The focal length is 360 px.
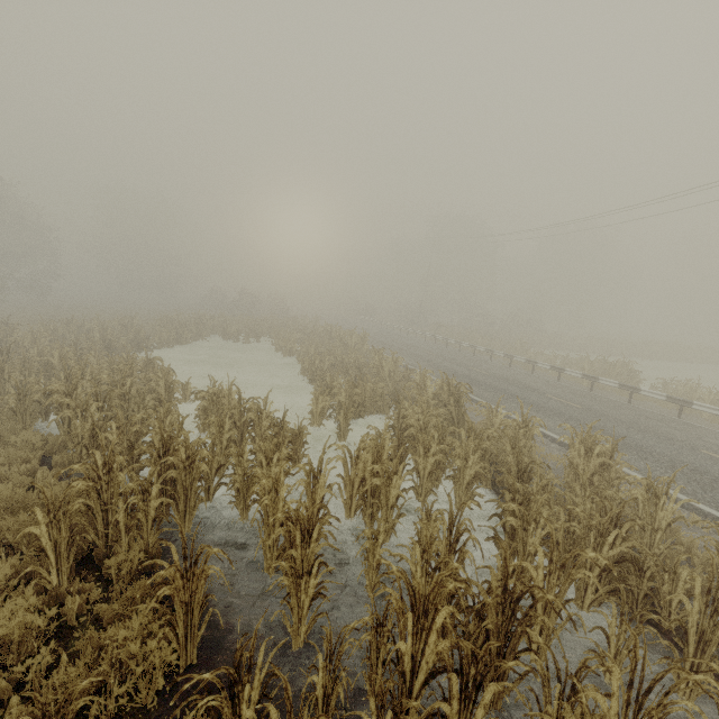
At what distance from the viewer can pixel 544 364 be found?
2131 centimetres

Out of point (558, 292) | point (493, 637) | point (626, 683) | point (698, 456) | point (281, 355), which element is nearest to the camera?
point (493, 637)

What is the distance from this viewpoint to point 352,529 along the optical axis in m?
6.99

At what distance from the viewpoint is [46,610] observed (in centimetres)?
417

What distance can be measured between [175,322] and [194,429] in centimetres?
1770

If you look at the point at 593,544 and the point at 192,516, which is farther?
the point at 192,516

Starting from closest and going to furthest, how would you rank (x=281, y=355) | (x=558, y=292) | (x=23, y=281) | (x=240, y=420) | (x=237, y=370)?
(x=240, y=420) < (x=237, y=370) < (x=281, y=355) < (x=23, y=281) < (x=558, y=292)

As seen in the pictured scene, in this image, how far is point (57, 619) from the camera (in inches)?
181

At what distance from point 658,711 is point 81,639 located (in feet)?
19.0

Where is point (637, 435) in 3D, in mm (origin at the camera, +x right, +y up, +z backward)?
(9160, -2498, -11844)

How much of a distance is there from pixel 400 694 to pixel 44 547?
184 inches

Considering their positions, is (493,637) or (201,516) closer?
(493,637)

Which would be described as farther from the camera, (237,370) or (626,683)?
(237,370)

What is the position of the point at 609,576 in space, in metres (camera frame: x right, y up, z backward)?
(3.78, -3.29, -5.44)

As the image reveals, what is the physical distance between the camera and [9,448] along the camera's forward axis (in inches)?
305

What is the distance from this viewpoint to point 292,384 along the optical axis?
1895cm

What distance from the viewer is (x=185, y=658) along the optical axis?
4.15 meters
